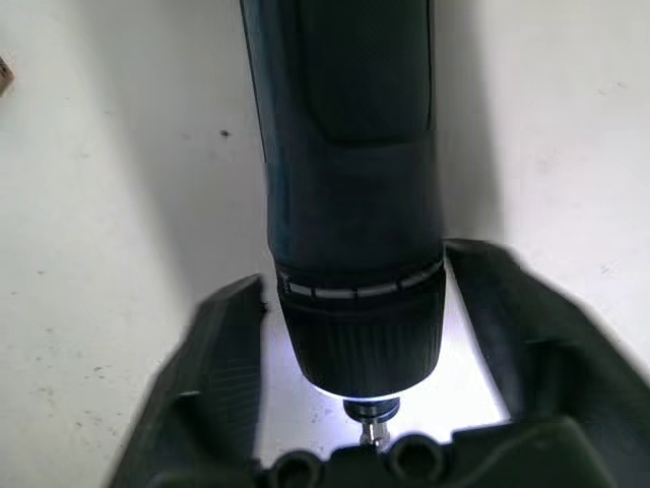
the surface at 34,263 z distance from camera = 0.14 m.
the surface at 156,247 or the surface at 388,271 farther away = The surface at 156,247.
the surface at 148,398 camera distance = 0.07 m.
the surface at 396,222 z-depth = 0.08 m.
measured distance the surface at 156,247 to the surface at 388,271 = 0.08 m.
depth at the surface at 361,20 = 0.07 m.
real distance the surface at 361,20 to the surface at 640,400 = 0.08 m.
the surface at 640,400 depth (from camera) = 0.06 m.
